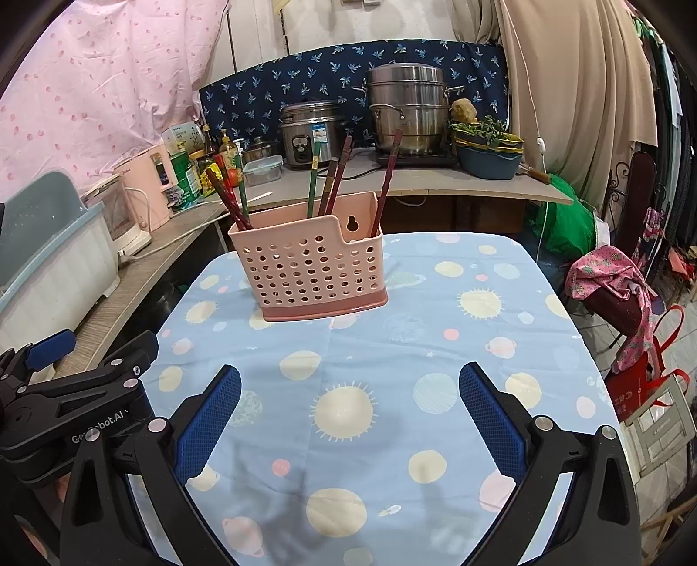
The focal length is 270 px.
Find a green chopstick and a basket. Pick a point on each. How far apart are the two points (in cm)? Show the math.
Green chopstick: pixel (313, 181), depth ~ 32.3 cm
Basket: pixel (320, 266), depth ~ 32.6 cm
Difference across the image ~ 11.0 cm
Depth difference = 32.6 - 32.3 = 0.3 cm
Total distance = sqrt(difference across the image**2 + depth difference**2) = sqrt(11.0**2 + 0.3**2) = 11.0 cm
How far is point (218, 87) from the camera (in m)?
0.895
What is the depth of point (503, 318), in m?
0.321
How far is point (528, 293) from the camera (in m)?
0.349
